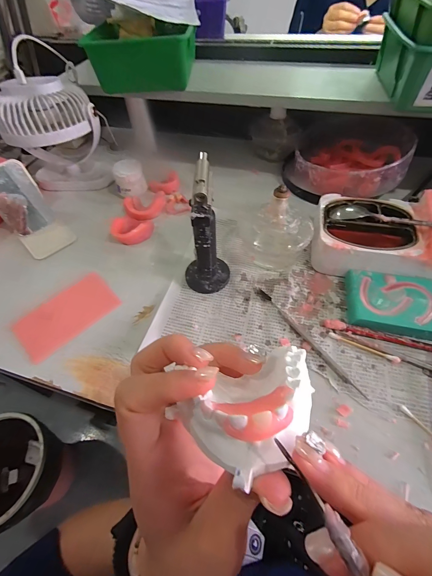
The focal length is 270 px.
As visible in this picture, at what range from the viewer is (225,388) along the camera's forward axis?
155mm

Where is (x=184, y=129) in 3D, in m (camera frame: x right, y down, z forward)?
(-0.065, -0.332, 0.569)

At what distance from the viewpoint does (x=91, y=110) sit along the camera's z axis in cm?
43.6

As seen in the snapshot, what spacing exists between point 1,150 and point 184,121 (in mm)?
366

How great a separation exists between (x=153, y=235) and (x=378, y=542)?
16.16 inches

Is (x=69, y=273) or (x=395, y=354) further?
(x=69, y=273)

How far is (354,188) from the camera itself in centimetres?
43.9

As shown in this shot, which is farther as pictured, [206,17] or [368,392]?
[206,17]

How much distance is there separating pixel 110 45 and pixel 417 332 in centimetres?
53.4

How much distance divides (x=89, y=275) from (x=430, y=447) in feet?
1.391

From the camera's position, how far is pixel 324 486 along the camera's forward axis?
0.108m

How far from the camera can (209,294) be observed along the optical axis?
360 mm

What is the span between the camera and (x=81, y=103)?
0.430 m

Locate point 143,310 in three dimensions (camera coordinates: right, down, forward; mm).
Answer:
(-93, 29, 350)

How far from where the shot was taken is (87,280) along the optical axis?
1.224 feet

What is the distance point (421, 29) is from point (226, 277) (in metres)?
0.346

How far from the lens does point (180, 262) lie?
1.292 ft

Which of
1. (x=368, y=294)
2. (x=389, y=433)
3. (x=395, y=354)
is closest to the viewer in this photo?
(x=389, y=433)

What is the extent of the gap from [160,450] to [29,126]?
48.3 centimetres

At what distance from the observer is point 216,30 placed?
1.808 ft

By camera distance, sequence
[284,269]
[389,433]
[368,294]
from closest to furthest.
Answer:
[389,433] → [368,294] → [284,269]

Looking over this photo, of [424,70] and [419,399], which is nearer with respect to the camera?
[419,399]

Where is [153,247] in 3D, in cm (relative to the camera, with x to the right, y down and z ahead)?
(-9.6, -6.2, 41.9)
